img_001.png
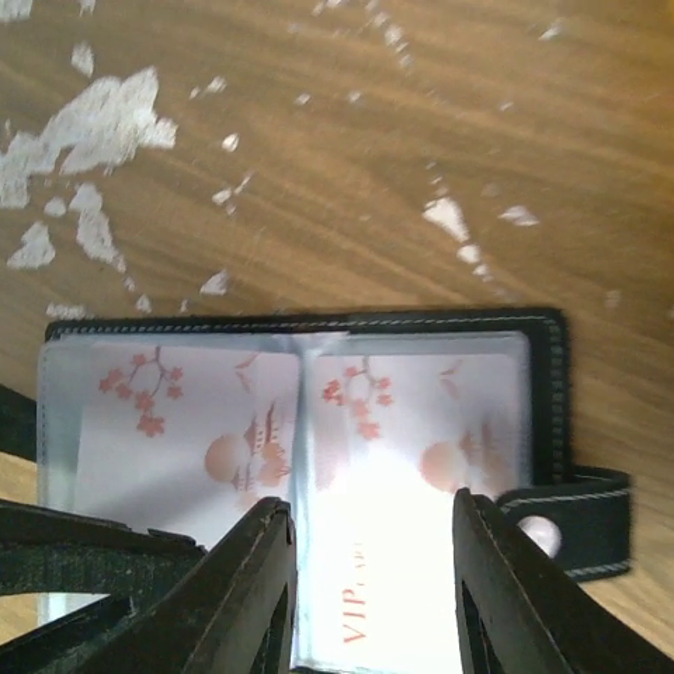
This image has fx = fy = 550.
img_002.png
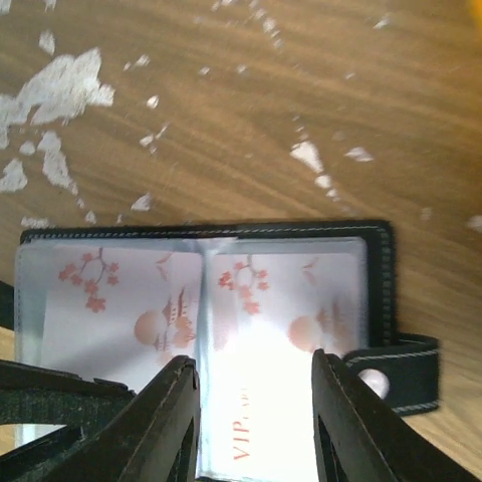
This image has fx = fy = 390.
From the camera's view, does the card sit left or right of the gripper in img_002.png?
left
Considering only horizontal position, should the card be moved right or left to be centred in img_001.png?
right
